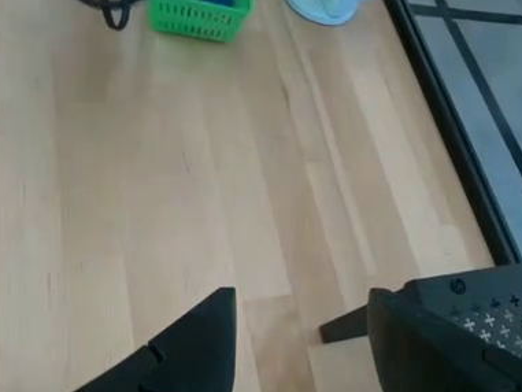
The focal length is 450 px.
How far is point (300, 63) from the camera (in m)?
0.524
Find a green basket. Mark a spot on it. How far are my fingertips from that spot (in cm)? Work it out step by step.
Where the fingertips would meet: at (309, 307), depth ~ 10.9 cm
Green basket: at (184, 15), depth ~ 45.6 cm
Forward = object depth - fingertip depth = 45.6 - 10.9 = 34.7 cm
Right of the fingertips ~ -9.5 cm
Down from the fingertips ~ -24.0 cm
Total distance = sqrt(forward**2 + right**2 + down**2) = sqrt(34.7**2 + (-9.5)**2 + (-24.0)**2) = 43.2 cm
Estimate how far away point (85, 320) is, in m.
0.344
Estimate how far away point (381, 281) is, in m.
0.435
